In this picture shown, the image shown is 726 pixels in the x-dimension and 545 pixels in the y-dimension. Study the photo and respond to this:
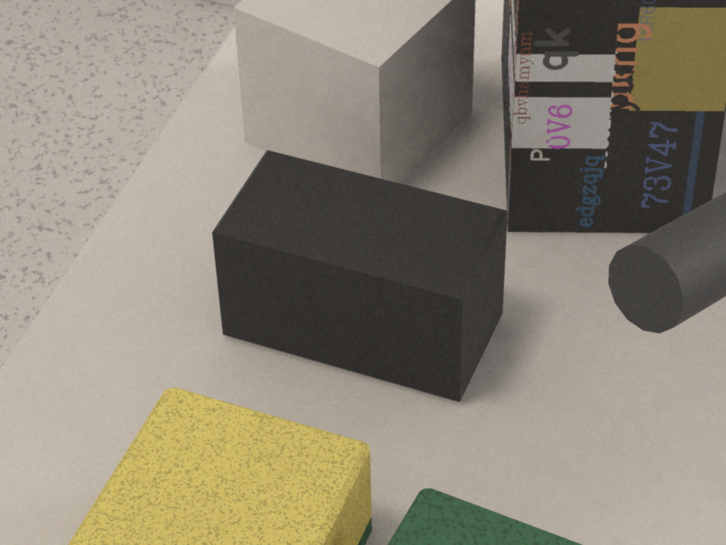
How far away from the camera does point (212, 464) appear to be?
513 millimetres

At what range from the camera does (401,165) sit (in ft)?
2.129

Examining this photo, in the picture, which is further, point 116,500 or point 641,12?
point 641,12

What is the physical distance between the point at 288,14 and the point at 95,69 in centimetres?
162.0

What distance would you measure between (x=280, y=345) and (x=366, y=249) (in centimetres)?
5.3

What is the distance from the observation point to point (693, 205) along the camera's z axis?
623 millimetres

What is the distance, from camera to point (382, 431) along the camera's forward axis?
0.572 metres

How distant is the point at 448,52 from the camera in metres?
0.645

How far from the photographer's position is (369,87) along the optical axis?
614 millimetres

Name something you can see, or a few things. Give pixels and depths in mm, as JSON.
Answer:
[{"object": "block", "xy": [361, 273], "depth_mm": 555}]

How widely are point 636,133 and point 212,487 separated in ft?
0.631

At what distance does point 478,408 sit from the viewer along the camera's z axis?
0.578 meters

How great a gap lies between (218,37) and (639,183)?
66.01 inches

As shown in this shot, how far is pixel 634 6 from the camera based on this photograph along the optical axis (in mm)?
566

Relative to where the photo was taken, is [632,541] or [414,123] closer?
[632,541]

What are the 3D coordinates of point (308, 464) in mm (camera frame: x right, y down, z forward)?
(-15, 53, 512)

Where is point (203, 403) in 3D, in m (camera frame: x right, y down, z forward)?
(-0.046, 0.038, 0.529)
